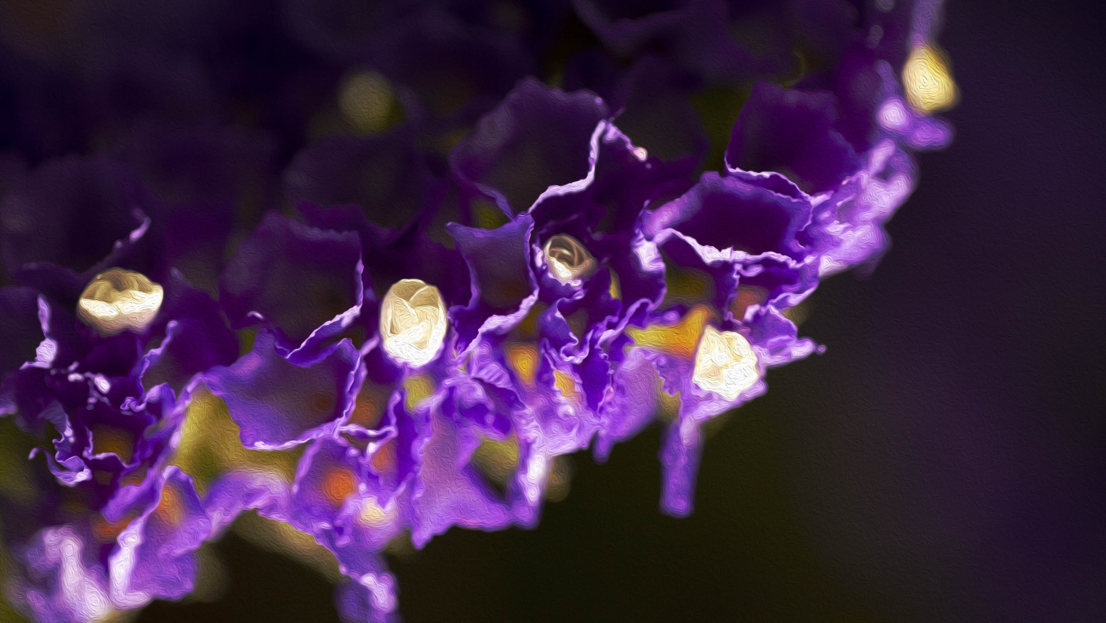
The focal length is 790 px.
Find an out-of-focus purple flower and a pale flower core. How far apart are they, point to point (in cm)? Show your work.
Out-of-focus purple flower: at (528, 145), depth ≈ 5.3 cm
Pale flower core: at (413, 322), depth ≈ 5.2 cm
Offset across the image ≈ 1.4 cm
Depth offset = 5.3 - 5.2 = 0.1 cm
Distance = √(offset across the image² + depth offset²) = √(1.4² + 0.1²) = 1.4 cm
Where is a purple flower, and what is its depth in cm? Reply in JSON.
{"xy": [284, 393], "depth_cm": 5.2}
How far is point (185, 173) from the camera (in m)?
0.053
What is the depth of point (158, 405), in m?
0.051
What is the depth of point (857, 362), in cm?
5.9
